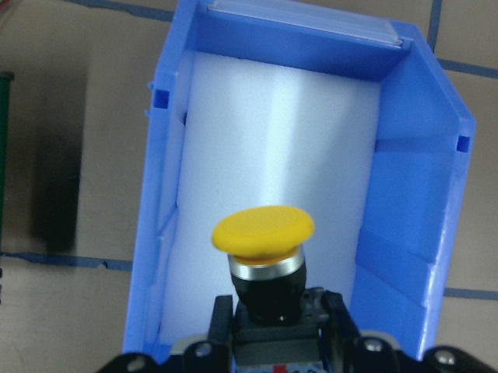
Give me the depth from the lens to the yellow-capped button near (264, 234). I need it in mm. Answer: 142
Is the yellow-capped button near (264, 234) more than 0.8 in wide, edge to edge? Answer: yes
